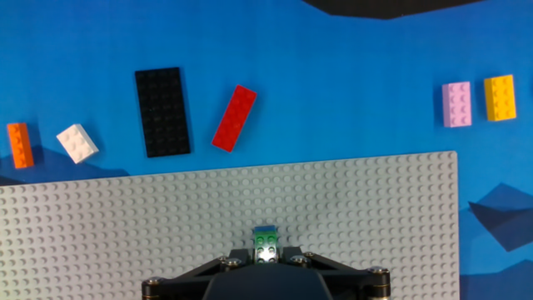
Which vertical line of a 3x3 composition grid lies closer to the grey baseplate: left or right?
Left.

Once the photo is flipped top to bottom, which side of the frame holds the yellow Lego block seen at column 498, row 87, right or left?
Right.

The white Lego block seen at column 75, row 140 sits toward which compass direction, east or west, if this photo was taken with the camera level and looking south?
East.

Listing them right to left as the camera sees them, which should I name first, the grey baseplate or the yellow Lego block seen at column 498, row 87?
The yellow Lego block.

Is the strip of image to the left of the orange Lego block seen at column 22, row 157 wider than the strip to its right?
No.

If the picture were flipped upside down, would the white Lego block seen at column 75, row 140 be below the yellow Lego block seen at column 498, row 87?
No.

